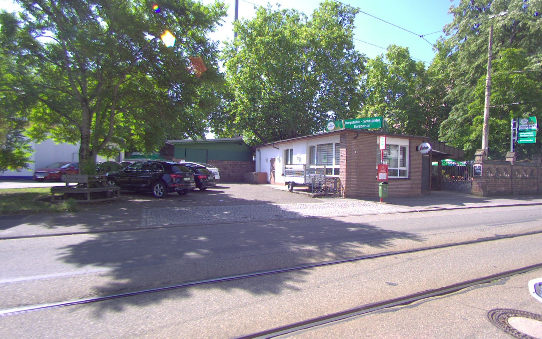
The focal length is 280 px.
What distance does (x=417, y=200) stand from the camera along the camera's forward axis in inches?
530

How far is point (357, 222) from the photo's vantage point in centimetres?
792

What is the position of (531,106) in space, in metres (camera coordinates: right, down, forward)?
(17.90, -4.33, 19.26)

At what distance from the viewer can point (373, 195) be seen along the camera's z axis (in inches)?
574

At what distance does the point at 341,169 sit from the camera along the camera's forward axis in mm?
14543

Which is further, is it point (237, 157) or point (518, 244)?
point (237, 157)

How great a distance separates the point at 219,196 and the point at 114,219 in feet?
17.6

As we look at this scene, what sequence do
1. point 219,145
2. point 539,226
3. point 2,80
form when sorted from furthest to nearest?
point 219,145 > point 2,80 > point 539,226

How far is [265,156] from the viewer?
926 inches

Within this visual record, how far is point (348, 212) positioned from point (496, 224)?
423 centimetres

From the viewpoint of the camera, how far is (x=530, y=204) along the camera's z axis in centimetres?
1371

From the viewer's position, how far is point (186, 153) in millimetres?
24583

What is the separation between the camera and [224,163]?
2589cm

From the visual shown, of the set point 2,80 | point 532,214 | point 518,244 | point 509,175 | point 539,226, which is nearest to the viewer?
point 518,244

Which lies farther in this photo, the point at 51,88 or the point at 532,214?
the point at 51,88

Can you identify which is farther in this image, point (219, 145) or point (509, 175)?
point (219, 145)

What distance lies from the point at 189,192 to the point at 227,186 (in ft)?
12.4

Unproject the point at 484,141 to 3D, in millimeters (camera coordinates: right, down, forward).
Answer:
(14834, -2036, 19503)

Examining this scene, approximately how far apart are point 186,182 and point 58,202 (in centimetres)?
516

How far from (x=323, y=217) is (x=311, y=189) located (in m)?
5.70

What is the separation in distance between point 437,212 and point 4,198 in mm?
15120

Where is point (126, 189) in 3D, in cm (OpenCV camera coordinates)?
(-754, 88, 1427)

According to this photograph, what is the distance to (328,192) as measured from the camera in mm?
14493
